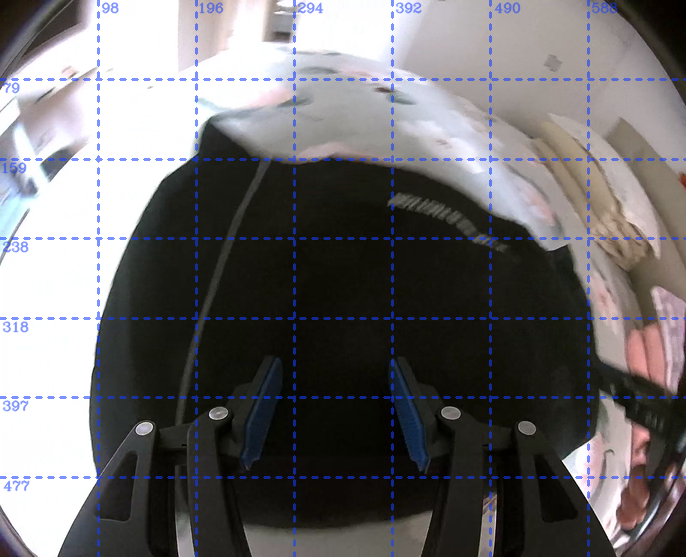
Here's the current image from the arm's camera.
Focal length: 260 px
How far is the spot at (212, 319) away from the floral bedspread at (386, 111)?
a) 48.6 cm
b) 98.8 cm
a)

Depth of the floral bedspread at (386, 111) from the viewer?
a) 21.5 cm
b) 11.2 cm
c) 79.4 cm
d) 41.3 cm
d)

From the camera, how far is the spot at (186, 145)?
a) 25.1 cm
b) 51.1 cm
a)

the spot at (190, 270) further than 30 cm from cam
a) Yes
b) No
b)

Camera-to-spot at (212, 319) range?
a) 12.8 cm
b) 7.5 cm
a)

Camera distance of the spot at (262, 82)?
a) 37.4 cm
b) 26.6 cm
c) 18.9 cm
a)

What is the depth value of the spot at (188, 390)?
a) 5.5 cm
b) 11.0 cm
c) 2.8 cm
b)

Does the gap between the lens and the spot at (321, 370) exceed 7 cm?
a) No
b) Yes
b)

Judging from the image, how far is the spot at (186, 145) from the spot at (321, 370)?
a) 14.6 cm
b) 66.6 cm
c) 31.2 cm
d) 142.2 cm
c)

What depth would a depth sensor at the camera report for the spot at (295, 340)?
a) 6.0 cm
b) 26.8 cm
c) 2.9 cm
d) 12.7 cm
d)

